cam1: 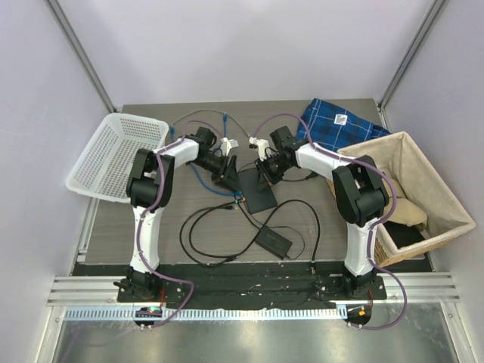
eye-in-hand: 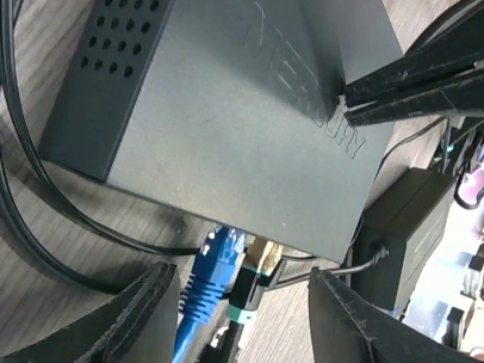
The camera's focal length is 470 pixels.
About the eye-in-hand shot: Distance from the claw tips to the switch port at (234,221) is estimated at 2 cm.
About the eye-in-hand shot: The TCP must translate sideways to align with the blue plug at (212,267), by 1 cm left.
